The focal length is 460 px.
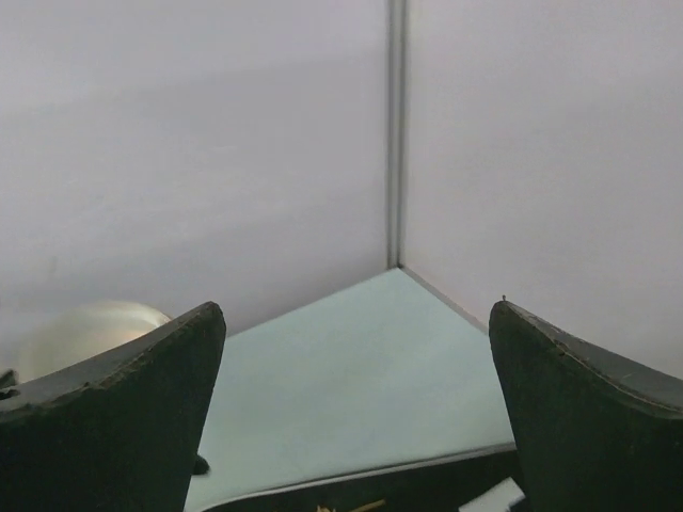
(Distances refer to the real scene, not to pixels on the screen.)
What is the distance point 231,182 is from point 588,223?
1.782ft

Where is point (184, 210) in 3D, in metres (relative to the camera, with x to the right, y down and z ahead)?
(-0.252, -0.073, 0.746)

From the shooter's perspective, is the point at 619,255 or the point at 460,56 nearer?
the point at 619,255

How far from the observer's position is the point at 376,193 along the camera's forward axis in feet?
3.07

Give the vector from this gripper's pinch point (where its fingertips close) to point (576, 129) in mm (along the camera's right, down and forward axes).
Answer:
(297, -180, 427)

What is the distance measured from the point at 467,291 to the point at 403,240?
196 millimetres

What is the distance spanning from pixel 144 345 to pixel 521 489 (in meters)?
0.60

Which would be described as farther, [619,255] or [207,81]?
[207,81]

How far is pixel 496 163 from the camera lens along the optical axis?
705 millimetres

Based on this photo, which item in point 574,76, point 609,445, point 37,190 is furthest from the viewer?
point 37,190

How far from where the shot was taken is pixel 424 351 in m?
0.79

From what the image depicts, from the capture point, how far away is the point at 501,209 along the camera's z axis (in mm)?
725

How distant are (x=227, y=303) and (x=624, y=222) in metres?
0.66

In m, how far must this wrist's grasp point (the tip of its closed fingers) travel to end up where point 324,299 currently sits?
0.79

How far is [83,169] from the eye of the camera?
64.5 centimetres

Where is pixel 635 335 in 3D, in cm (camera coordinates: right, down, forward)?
(38.8, 10.5, 58.9)

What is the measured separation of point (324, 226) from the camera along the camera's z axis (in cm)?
90.8

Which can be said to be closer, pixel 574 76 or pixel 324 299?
pixel 574 76

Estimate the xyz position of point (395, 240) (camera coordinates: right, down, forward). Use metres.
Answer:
(0.118, -0.034, 1.006)

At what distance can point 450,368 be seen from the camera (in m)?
0.76

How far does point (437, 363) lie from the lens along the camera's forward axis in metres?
0.77

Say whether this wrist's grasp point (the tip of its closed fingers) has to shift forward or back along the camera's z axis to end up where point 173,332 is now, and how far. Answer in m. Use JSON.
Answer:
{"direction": "back", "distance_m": 0.034}

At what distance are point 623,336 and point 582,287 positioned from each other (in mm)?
83

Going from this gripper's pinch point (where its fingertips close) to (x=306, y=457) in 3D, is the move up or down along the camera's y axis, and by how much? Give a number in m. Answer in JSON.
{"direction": "down", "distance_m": 0.260}

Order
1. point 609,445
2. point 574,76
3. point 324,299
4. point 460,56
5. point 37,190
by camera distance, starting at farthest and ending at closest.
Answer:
point 324,299
point 460,56
point 37,190
point 574,76
point 609,445

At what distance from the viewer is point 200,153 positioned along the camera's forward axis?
2.347 feet

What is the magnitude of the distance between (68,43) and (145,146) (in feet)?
0.51
